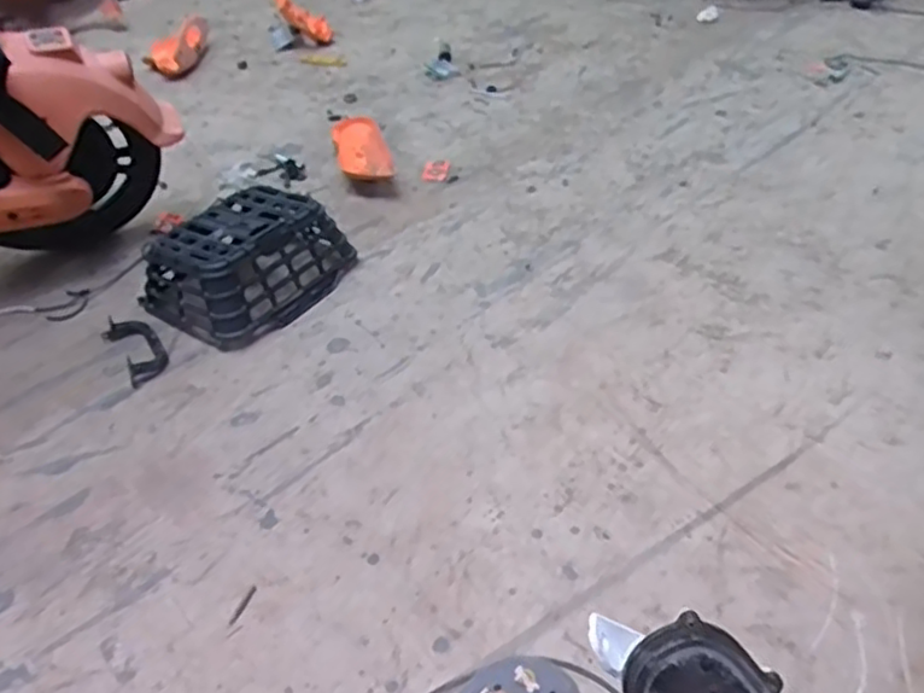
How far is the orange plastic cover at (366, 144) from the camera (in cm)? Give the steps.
Edges: (335, 150), (390, 150)
Physical span ≈ 12.1 cm
Span in pixels = 390 - 335 = 55 px
Focal length ≈ 740 px
Depth = focal length · physical span / span in pixels = 740 · 12.1 / 55 = 162.8 cm
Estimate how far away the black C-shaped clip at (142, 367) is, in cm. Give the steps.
Edges: (109, 316), (147, 381)
Physical span ≈ 11.9 cm
Span in pixels = √((147 - 109)² + (381 - 316)²) = 75 px
Depth = focal length · physical span / span in pixels = 740 · 11.9 / 75 = 117.4 cm
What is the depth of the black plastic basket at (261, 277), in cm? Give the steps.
Edges: (146, 311), (323, 206)
Physical span ≈ 34.7 cm
Span in pixels = √((323 - 146)² + (311 - 206)²) = 206 px
Depth = focal length · physical span / span in pixels = 740 · 34.7 / 206 = 124.7 cm
